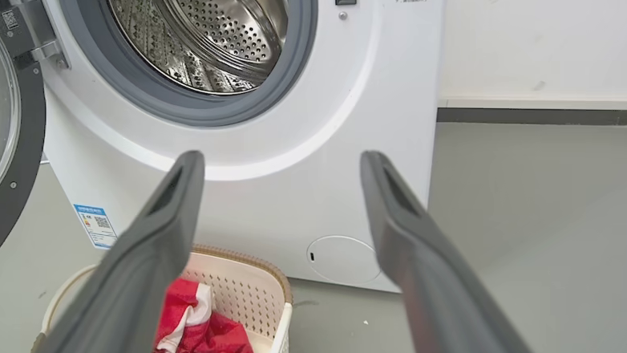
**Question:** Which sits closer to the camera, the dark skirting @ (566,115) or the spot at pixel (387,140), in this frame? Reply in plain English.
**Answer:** I'd say the spot at pixel (387,140).

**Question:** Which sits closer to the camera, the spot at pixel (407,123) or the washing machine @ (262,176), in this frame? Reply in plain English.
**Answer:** I'd say the spot at pixel (407,123).

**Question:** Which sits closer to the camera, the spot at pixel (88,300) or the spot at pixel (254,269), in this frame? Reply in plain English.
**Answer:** I'd say the spot at pixel (88,300).

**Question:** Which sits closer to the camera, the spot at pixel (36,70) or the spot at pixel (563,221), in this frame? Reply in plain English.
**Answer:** I'd say the spot at pixel (36,70).

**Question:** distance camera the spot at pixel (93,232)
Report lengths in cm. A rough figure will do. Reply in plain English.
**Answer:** The depth is 73 centimetres.

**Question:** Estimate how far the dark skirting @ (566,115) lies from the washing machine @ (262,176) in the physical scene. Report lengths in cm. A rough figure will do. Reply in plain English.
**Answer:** Just about 85 centimetres.

